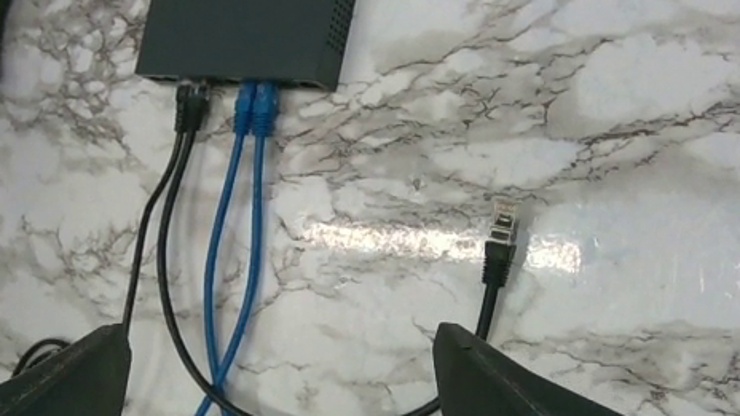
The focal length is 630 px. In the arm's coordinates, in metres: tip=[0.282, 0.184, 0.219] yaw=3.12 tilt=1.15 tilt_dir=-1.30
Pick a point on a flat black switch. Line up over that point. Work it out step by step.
Flat black switch: pixel (254, 0)
Spot straight below the gripper: (506, 356)
Offset right in the image ≈ -0.133 m
Offset up in the image ≈ 0.226 m
Image right, in the arm's axes = (cos(yaw), sin(yaw)) = (cos(3.12), sin(3.12)) = (-1.000, 0.022)
Image up, in the arm's axes = (-sin(yaw), cos(yaw)) = (-0.022, -1.000)
Move = offset right * image right + offset up * image up = -0.133 * (-1.000, 0.022) + 0.226 * (-0.022, -1.000) = (0.128, -0.229) m
Goal = tip + move = (0.282, 0.184) + (0.128, -0.229) = (0.410, -0.045) m
Distance to move = sqrt(0.128^2 + (-0.229)^2) = 0.262 m
Lined up already (within 0.02 m)? 0.262 >= 0.02, so no
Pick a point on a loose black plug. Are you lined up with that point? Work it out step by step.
Loose black plug: pixel (501, 235)
Spot straight below the gripper: (506, 356)
Offset right in the image ≈ 0.007 m
Offset up in the image ≈ 0.058 m
Image right, in the arm's axes = (cos(yaw), sin(yaw)) = (cos(3.12), sin(3.12)) = (-1.000, 0.022)
Image up, in the arm's axes = (-sin(yaw), cos(yaw)) = (-0.022, -1.000)
Move = offset right * image right + offset up * image up = 0.007 * (-1.000, 0.022) + 0.058 * (-0.022, -1.000) = (-0.008, -0.058) m
Goal = tip + move = (0.282, 0.184) + (-0.008, -0.058) = (0.274, 0.126) m
Distance to move = sqrt((-0.008)^2 + (-0.058)^2) = 0.059 m
Lined up (within 0.02 m)? 0.059 >= 0.02, so no
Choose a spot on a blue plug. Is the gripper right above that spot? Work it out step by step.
Blue plug: pixel (257, 104)
Spot straight below the gripper: (506, 356)
Offset right in the image ≈ -0.139 m
Offset up in the image ≈ 0.161 m
Image right, in the arm's axes = (cos(yaw), sin(yaw)) = (cos(3.12), sin(3.12)) = (-1.000, 0.022)
Image up, in the arm's axes = (-sin(yaw), cos(yaw)) = (-0.022, -1.000)
Move = offset right * image right + offset up * image up = -0.139 * (-1.000, 0.022) + 0.161 * (-0.022, -1.000) = (0.135, -0.164) m
Goal = tip + move = (0.282, 0.184) + (0.135, -0.164) = (0.417, 0.020) m
Distance to move = sqrt(0.135^2 + (-0.164)^2) = 0.212 m
Lined up (within 0.02 m)? 0.212 >= 0.02, so no
